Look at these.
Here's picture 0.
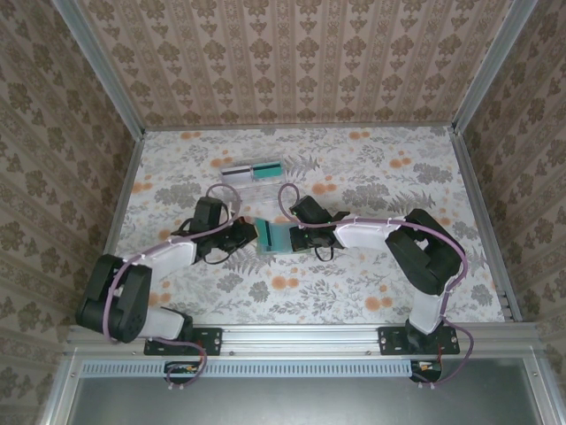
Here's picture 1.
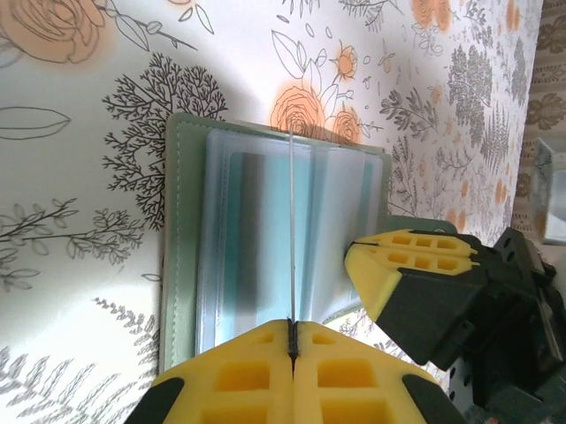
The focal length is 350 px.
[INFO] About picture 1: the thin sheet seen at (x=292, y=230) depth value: 16.1 centimetres.
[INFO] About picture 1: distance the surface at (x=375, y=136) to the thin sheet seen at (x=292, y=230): 10.3 centimetres.
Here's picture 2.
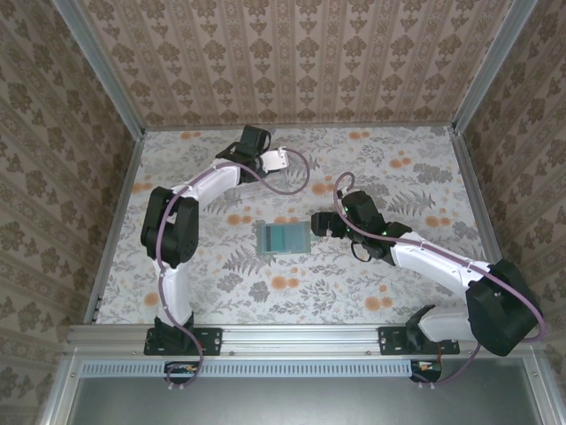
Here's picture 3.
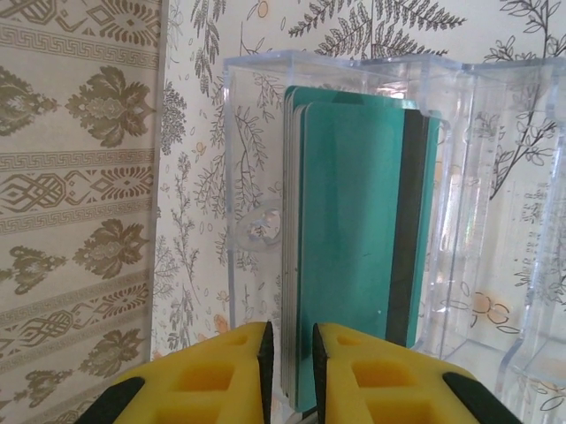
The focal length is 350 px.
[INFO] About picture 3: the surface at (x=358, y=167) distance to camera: 10.0 centimetres.
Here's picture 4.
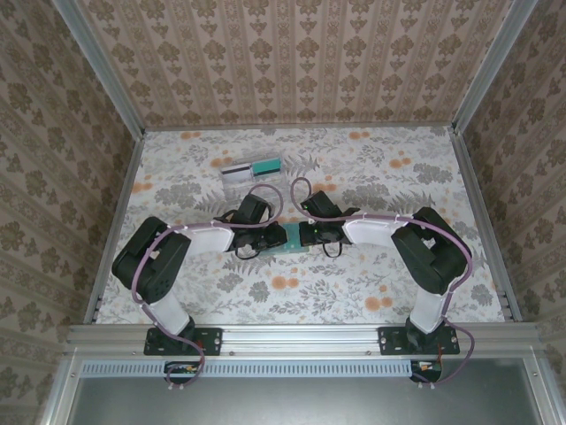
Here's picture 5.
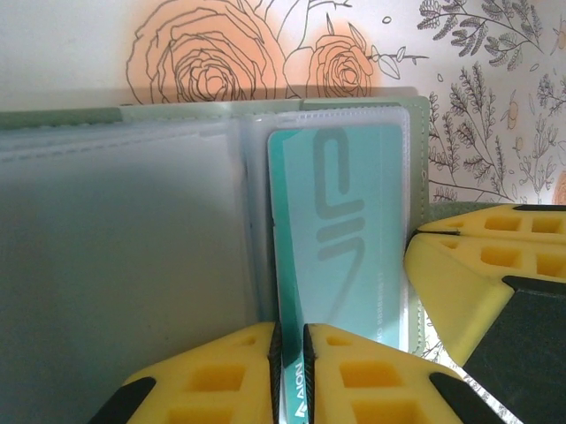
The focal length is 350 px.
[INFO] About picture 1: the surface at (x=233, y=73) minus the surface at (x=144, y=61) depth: 2.6 centimetres.
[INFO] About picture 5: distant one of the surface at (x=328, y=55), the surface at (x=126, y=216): The surface at (x=328, y=55).
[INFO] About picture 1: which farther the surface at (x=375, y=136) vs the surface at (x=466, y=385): The surface at (x=375, y=136).
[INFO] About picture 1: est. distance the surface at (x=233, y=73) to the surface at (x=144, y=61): 3.6 centimetres.
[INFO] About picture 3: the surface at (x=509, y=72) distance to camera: 13.2 centimetres.
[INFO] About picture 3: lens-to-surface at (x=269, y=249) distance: 23.4 centimetres.
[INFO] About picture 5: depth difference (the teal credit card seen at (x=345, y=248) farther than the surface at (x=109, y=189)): 4.0 centimetres.
